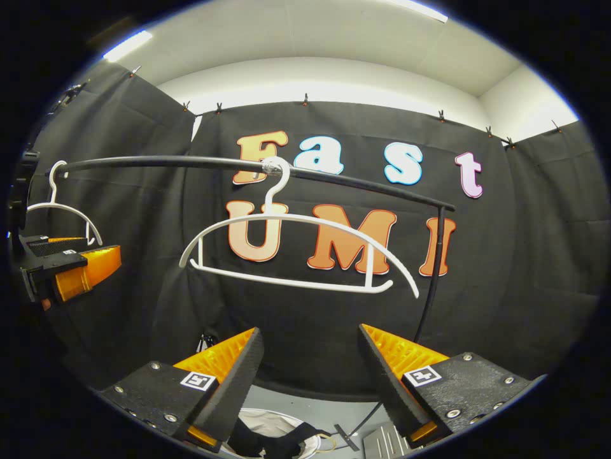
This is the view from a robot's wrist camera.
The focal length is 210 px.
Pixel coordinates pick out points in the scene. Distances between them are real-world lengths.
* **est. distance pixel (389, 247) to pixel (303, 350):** 79.5 cm
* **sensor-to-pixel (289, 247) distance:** 96.1 cm
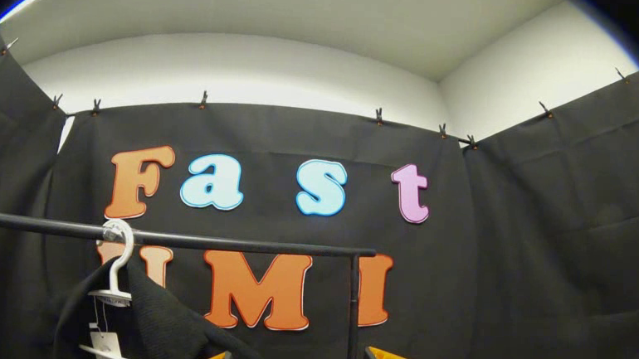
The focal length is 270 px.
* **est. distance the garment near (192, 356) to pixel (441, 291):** 113.6 cm
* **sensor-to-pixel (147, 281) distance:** 22.0 cm
